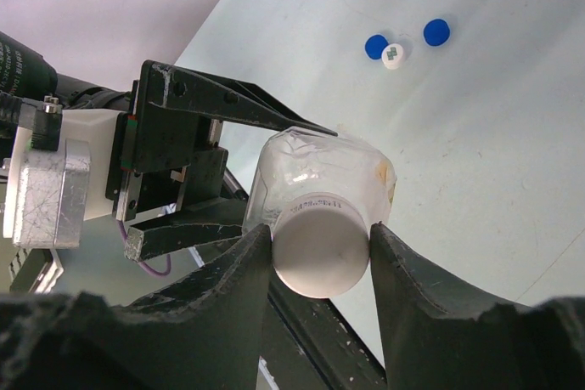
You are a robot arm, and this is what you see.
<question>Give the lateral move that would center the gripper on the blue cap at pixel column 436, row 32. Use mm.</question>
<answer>141 mm right</answer>
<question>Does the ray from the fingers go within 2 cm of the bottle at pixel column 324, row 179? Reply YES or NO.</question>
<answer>YES</answer>
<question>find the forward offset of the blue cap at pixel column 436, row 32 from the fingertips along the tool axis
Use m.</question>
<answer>0.344 m</answer>
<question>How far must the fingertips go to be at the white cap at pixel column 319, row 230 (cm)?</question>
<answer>1.0 cm</answer>
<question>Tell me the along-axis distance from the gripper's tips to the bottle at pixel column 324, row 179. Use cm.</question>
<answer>3.4 cm</answer>
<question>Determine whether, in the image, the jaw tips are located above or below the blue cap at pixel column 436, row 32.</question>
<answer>below</answer>
